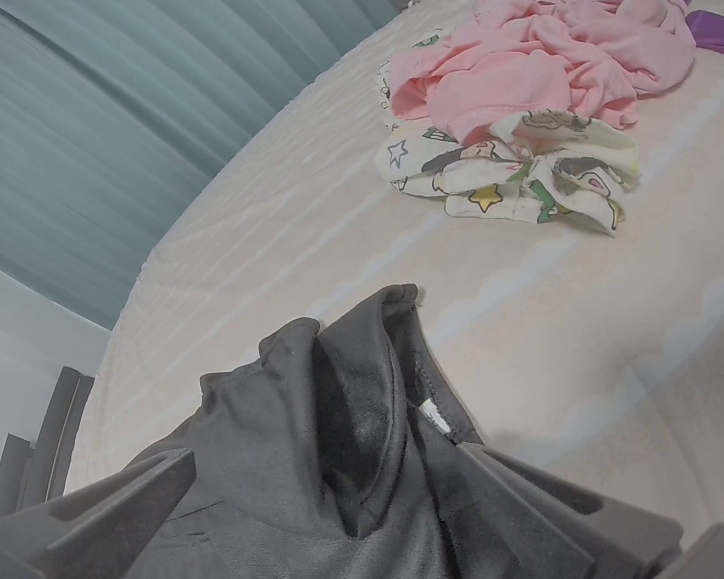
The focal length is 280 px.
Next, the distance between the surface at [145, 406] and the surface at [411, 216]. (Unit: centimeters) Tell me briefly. Estimated: 43.4 centimetres.
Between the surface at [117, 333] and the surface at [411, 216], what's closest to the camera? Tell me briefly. The surface at [411, 216] is closer to the camera.
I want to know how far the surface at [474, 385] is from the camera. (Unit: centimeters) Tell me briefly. Maybe 13.2 centimetres.
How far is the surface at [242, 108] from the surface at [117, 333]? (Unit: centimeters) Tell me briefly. ~116.6 centimetres
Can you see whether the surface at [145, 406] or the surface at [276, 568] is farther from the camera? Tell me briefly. the surface at [145, 406]
